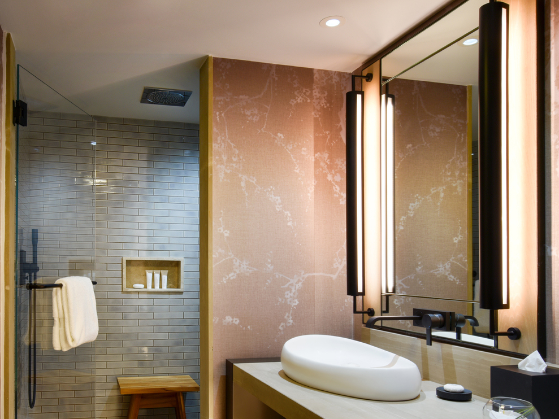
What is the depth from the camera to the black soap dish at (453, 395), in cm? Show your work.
Opposite edges: (435, 392), (471, 395)
Real size across the line of sight ~ 12.3 cm
Size in pixels = sqrt((471 - 435)**2 + (395 - 392)**2) = 36 px
Focal length ~ 490 px
Depth = focal length * real size / size in pixels = 490 * 12.3 / 36 = 167.4 cm
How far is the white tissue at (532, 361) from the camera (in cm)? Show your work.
Opposite edges: (517, 364), (546, 364)
Real size across the line of sight ~ 8.3 cm
Size in pixels = 546 - 517 = 29 px
Depth = focal length * real size / size in pixels = 490 * 8.3 / 29 = 140.2 cm
